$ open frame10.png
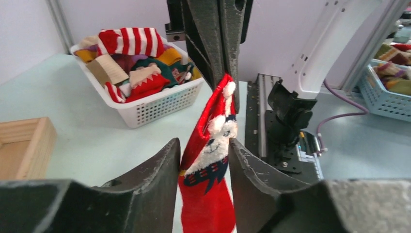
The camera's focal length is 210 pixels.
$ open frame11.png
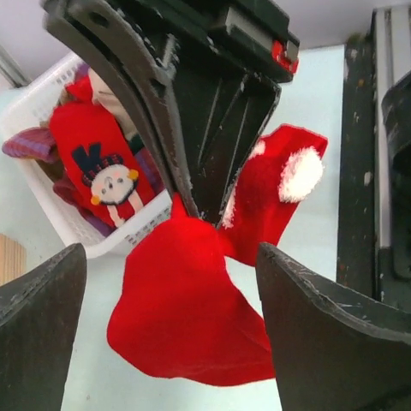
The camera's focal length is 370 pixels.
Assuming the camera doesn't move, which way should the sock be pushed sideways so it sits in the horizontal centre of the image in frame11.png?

left

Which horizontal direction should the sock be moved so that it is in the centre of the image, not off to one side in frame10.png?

right

